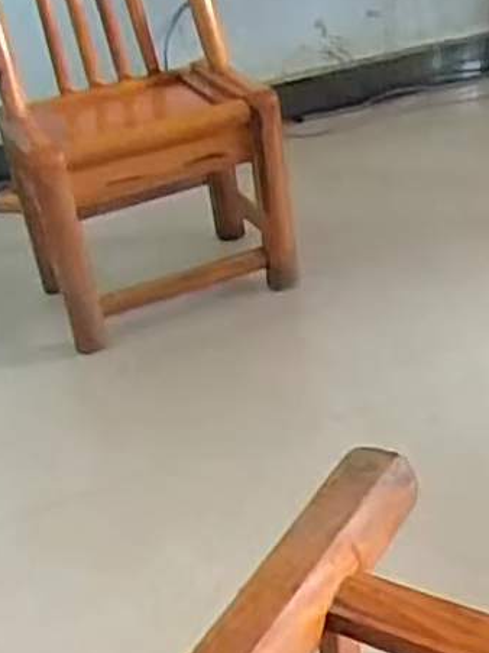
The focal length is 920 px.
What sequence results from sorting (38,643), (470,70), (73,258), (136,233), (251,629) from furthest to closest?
(470,70), (136,233), (73,258), (38,643), (251,629)

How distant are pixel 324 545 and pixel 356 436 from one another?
605 millimetres

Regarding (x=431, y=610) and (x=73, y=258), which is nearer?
(x=431, y=610)

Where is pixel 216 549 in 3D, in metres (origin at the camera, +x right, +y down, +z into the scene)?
(-0.031, 0.245, 1.008)

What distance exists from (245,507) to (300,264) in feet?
1.58

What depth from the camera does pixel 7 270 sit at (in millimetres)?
1662

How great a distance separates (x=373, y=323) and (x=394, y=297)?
6.8 cm

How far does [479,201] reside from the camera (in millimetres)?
1472

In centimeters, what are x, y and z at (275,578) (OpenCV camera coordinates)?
(1.5, 12.4, 45.1)

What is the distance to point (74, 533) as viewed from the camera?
1.03m

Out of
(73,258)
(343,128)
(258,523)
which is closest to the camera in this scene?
(258,523)

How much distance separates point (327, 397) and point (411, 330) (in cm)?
18.1

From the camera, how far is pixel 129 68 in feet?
4.87

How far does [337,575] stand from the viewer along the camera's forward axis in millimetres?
466

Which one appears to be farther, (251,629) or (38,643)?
(38,643)

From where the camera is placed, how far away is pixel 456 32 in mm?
2011

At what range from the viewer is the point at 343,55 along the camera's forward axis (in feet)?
6.61

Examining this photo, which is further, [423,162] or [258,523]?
[423,162]

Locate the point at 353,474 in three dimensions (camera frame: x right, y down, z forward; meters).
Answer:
(0.061, 0.082, 0.510)

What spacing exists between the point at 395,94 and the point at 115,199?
0.98 metres

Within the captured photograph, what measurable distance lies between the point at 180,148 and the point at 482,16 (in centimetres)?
105.1

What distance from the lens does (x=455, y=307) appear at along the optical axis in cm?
125.6

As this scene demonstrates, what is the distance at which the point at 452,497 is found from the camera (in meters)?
0.99
